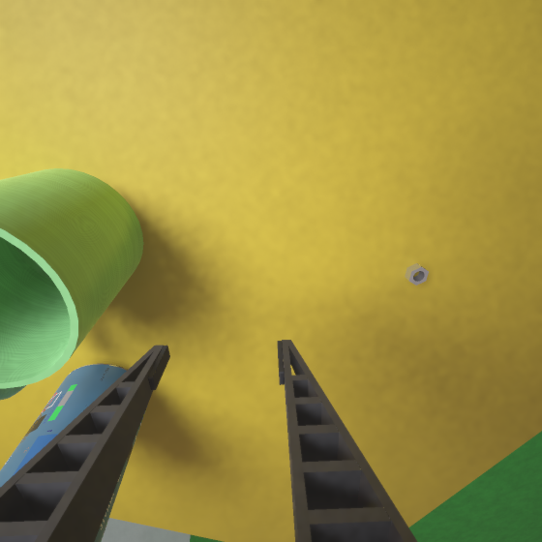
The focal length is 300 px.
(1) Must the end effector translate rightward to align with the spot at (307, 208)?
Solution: Yes.
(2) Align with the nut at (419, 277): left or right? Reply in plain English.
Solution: Relative to the gripper, the nut at (419, 277) is on the right.
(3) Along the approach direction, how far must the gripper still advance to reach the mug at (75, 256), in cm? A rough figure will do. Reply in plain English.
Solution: Along where the gripper points, the separation between its tips and the mug at (75, 256) is 2cm.
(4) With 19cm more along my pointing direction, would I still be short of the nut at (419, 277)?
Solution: No.
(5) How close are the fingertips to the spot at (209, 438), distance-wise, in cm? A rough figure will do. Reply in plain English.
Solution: Measured from the fingertips, the spot at (209, 438) is 22cm away.
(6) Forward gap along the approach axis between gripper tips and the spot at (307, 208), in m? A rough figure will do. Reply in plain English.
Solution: Looking down the gripper's axis, the fingertips are behind the spot at (307, 208) by 0.10m.
